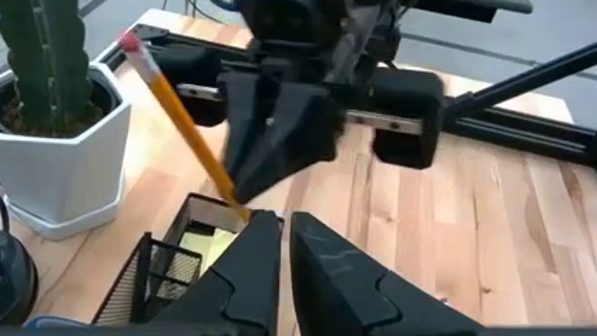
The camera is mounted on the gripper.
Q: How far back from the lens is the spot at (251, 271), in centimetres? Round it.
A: approx. 7 cm
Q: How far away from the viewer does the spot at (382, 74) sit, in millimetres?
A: approx. 265 mm
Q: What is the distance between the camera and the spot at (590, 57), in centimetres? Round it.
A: approx. 61 cm
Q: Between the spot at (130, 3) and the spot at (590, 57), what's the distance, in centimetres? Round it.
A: approx. 248 cm
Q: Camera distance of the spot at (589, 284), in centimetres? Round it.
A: approx. 54 cm
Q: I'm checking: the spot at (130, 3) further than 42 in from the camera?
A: yep
